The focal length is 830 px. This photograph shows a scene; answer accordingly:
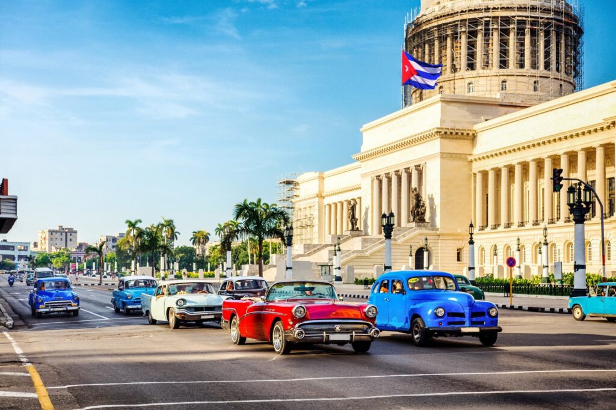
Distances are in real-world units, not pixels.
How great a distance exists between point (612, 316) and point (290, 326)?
583 inches

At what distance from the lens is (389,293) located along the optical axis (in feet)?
66.9

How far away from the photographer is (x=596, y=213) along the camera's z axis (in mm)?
69938

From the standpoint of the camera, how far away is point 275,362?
52.1ft

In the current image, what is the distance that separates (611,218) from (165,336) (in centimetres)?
5006

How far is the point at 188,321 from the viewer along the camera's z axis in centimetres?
2442

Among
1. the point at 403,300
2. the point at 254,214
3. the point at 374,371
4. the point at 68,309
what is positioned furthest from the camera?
the point at 254,214

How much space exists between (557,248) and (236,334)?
5734 cm

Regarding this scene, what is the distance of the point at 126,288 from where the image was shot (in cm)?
3381

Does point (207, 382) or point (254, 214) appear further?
point (254, 214)

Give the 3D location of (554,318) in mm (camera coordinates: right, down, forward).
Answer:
(8828, 4085, 29766)

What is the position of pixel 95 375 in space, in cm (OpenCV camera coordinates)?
(-366, 294, 1430)

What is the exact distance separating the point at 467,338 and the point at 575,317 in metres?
8.61

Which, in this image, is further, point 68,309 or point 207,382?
point 68,309

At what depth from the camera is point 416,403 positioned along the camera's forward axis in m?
11.0

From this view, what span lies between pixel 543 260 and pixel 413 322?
47.8 metres

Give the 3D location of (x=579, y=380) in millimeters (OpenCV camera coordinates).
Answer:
(4287, 2784, 13141)

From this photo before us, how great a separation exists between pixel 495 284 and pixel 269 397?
155ft

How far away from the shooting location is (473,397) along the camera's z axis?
11.5m

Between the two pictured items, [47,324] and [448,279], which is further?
[47,324]

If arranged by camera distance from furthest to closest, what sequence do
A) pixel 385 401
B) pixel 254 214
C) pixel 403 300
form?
pixel 254 214 → pixel 403 300 → pixel 385 401

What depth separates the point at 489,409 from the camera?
34.8 ft

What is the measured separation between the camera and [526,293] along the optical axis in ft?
165
